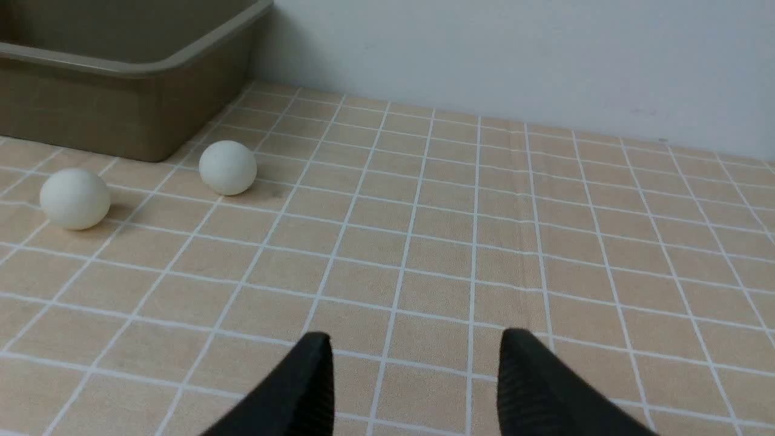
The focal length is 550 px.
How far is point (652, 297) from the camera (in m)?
0.371
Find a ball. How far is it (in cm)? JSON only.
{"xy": [74, 191], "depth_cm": 34.3}
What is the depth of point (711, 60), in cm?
51.4
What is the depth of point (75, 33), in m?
0.569
